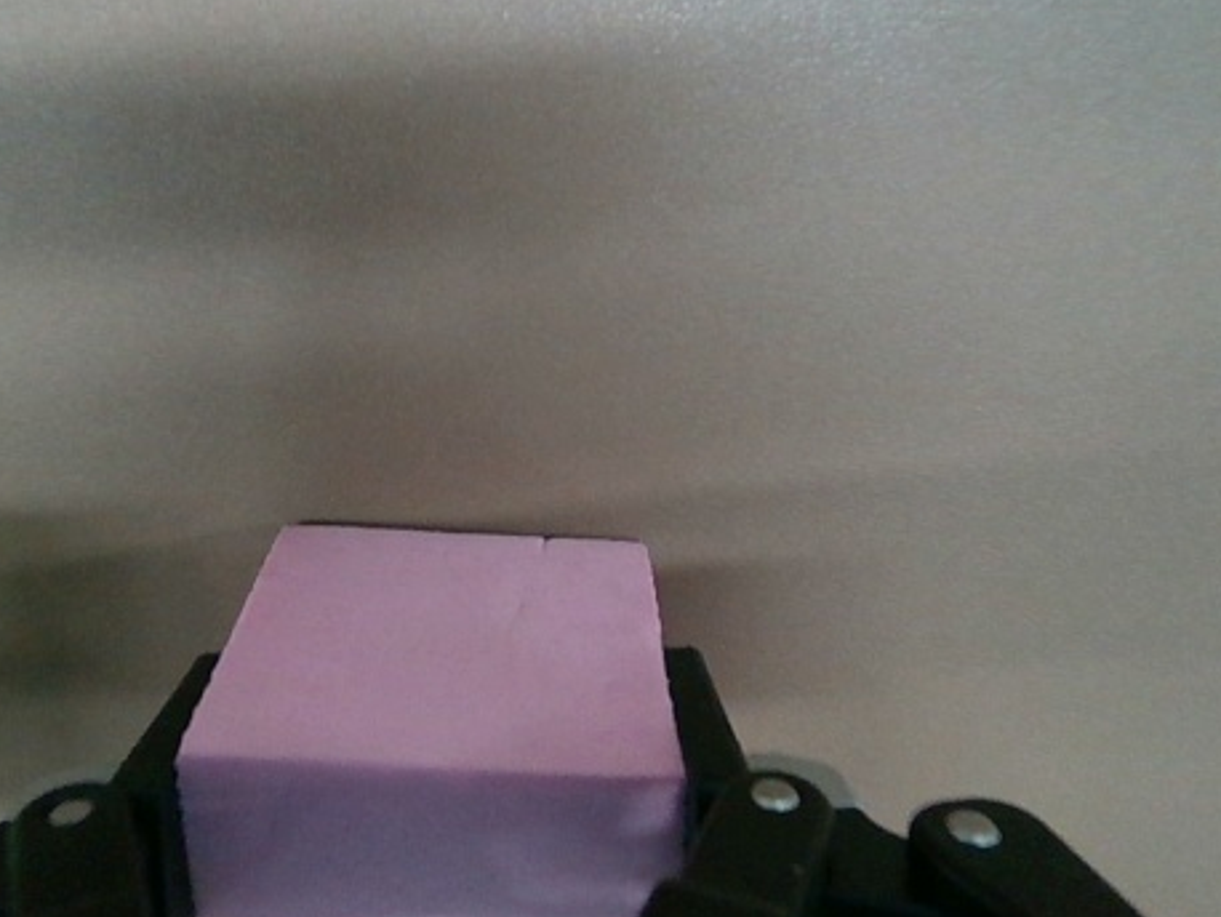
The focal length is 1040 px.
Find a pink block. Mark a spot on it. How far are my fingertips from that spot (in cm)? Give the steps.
Where the fingertips would meet: pixel (450, 689), depth ≈ 16.4 cm
Pink block: pixel (433, 742), depth ≈ 12.3 cm
Forward = object depth − fingertip depth = 12.3 − 16.4 = -4.1 cm
Right of the fingertips ≈ 0.1 cm
Down from the fingertips ≈ -0.9 cm
Distance = √(forward² + right² + down²) = √((-4.1)² + 0.1² + (-0.9)²) = 4.2 cm
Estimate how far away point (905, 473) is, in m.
0.17
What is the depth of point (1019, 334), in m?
0.16
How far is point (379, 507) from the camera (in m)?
0.17
